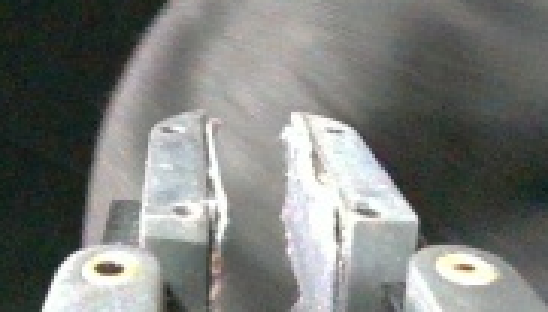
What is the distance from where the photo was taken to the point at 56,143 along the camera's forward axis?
1.182 m

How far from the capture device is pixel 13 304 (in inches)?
48.78

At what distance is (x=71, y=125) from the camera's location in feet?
3.889

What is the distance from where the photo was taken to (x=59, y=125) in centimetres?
117.4

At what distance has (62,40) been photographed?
1128mm

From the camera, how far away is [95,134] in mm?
1215
